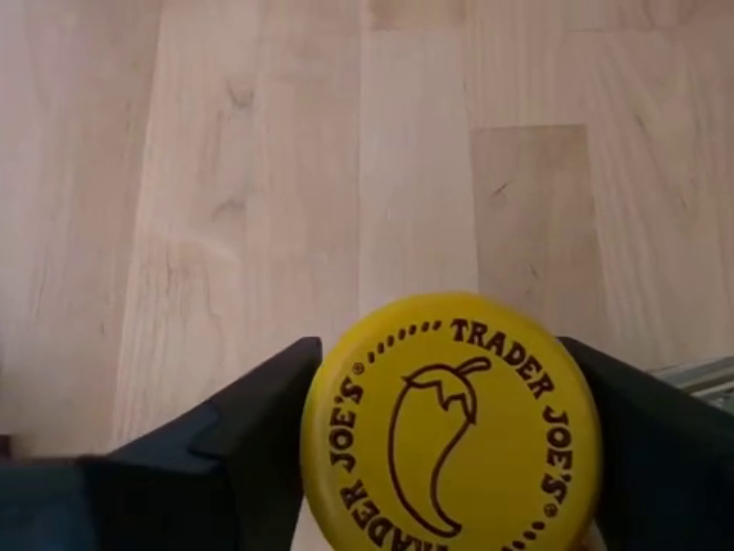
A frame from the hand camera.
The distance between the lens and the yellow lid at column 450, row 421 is 3 inches.
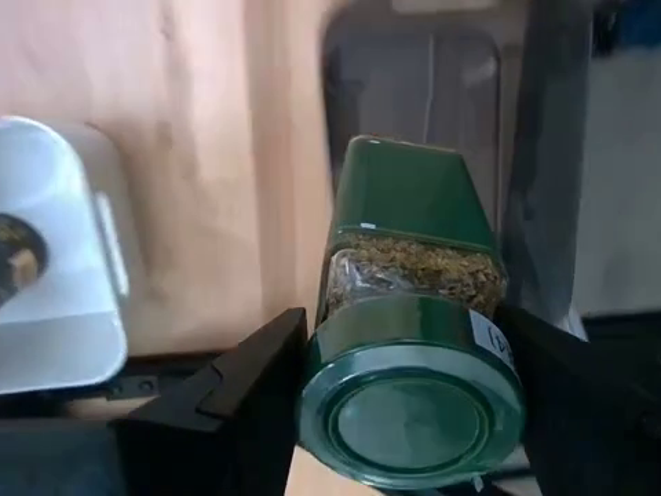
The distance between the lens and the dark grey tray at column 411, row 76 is 11 inches.
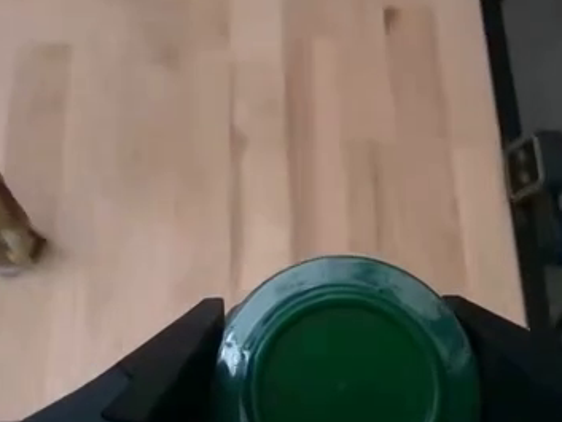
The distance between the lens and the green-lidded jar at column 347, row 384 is 3 inches.
